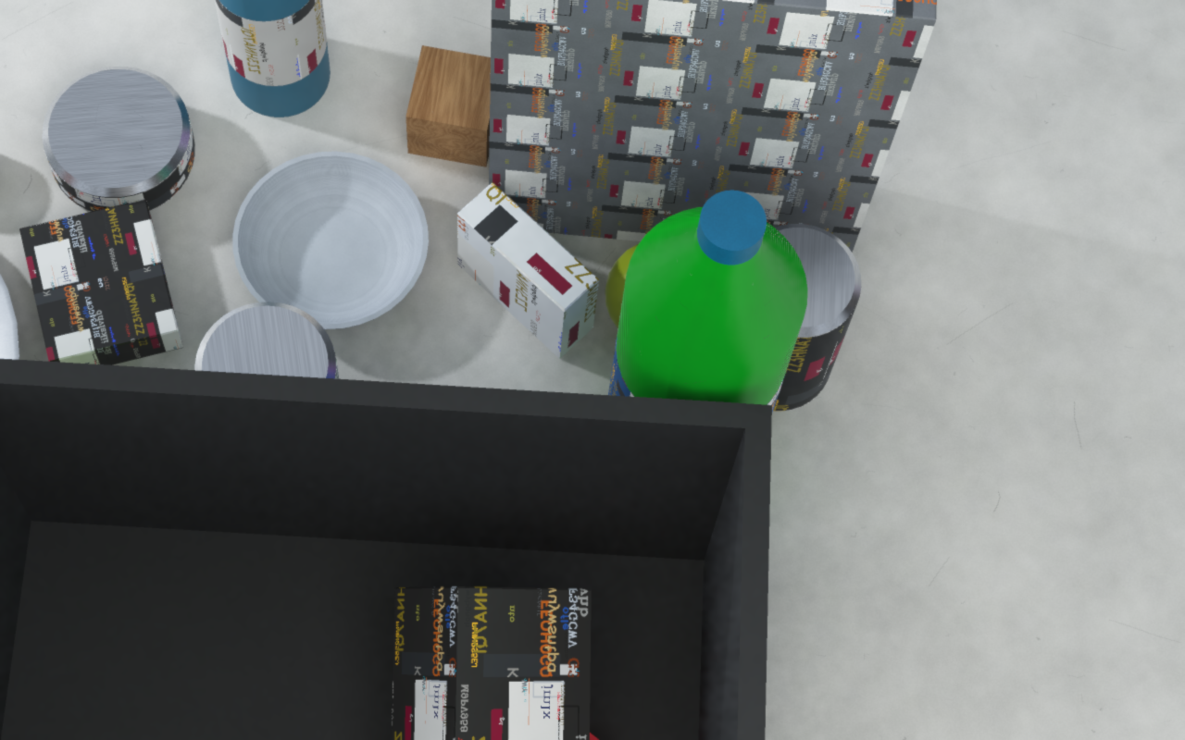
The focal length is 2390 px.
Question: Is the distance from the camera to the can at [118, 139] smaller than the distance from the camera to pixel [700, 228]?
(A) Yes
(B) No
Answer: B

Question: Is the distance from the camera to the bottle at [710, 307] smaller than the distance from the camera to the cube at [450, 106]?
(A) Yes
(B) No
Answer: A

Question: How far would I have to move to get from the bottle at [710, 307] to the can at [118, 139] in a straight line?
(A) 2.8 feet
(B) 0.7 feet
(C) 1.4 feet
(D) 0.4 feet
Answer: C

